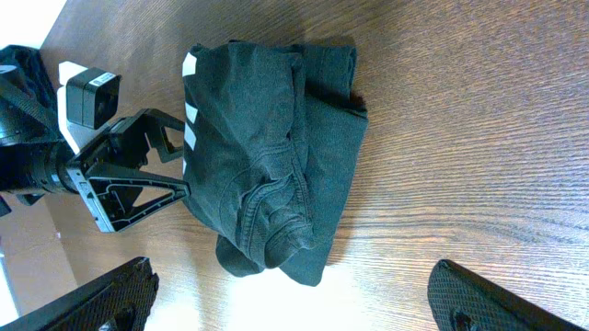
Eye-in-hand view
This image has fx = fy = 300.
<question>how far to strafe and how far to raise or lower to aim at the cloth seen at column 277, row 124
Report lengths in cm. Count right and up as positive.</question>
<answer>(-1.2, +0.5)</answer>
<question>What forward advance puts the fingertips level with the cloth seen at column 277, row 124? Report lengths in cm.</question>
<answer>14.6</answer>
